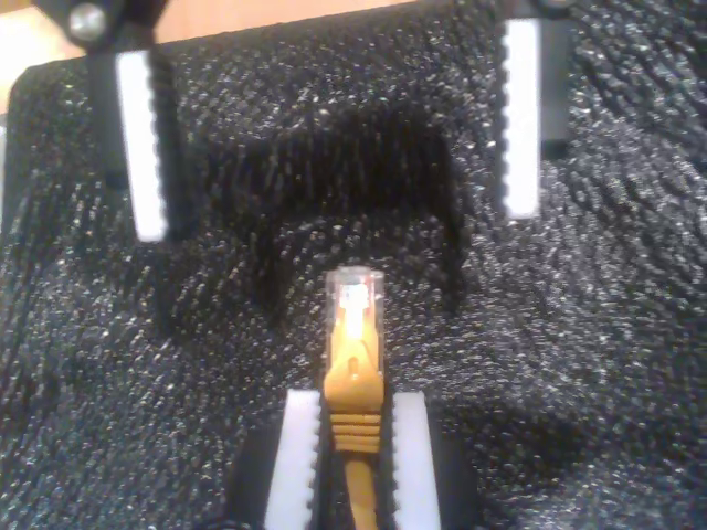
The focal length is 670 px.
Looking at the spot at pixel (412, 367) and the spot at pixel (66, 168), what sits nearer the lens is the spot at pixel (412, 367).
Seen from the camera, the spot at pixel (430, 160) lies at a depth of 0.396m.
The spot at pixel (629, 140) is at a depth of 0.383m.
